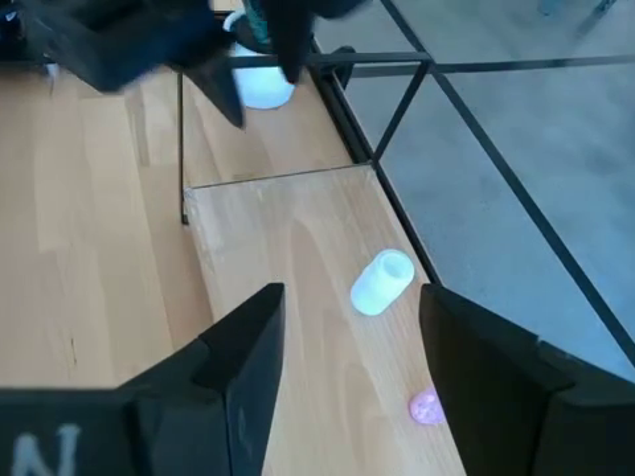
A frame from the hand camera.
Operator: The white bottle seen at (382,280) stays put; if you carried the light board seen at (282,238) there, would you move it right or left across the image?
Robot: right
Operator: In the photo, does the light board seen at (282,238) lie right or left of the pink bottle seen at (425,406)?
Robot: left
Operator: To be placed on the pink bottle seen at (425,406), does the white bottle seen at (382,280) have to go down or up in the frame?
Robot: down
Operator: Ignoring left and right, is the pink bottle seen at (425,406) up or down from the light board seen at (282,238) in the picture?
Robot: down
